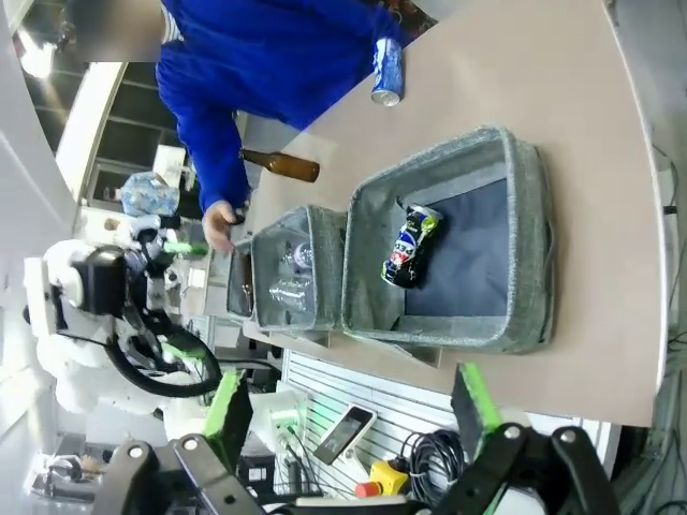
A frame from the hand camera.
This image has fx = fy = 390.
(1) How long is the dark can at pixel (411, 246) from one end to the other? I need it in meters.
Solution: I make the dark can at pixel (411, 246) about 0.111 m.
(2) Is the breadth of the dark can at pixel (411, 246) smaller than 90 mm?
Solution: Yep.
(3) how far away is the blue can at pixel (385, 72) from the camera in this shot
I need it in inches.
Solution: 24.6 in, roughly.
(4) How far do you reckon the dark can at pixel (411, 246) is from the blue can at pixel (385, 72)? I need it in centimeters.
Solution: I get 34.0 cm.
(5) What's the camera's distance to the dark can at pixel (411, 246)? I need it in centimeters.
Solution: 50.3 cm.
